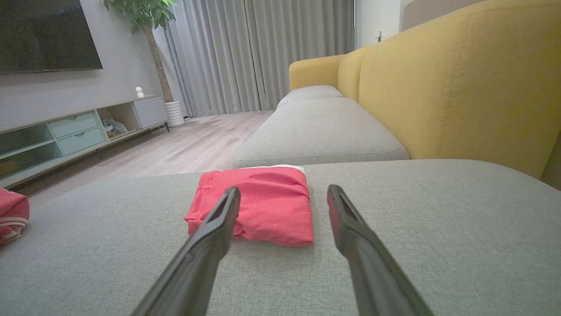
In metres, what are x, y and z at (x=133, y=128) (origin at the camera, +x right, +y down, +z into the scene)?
(-1.738, -0.558, 2.518)

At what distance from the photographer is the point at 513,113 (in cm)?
47.0

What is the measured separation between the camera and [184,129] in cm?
301.5

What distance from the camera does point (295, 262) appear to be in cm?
23.4

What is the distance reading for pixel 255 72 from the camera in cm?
349.1

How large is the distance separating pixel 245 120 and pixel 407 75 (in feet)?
8.34

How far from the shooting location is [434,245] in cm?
23.4

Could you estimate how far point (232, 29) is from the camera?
3.27 metres

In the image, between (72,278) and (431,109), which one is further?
(431,109)

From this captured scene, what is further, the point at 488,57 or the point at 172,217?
the point at 488,57

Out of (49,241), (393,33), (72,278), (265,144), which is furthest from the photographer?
(393,33)

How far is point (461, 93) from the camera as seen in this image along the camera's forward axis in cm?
48.4

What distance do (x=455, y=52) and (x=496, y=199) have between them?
0.37m

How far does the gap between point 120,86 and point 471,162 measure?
3414 millimetres

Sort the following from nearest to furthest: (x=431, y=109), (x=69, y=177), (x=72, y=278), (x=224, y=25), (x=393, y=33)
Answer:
(x=72, y=278), (x=431, y=109), (x=393, y=33), (x=69, y=177), (x=224, y=25)

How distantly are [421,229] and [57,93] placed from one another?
297.9 centimetres

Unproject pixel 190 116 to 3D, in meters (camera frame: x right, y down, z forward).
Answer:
(-1.644, -1.067, 3.918)

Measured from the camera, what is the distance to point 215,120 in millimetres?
3378

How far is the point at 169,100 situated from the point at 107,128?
115.2cm

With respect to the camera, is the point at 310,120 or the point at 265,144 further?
the point at 310,120

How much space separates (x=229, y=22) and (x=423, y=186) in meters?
3.86

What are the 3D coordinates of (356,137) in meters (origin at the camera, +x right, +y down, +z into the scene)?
(0.240, -0.120, 0.680)

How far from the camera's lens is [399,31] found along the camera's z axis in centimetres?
149.4
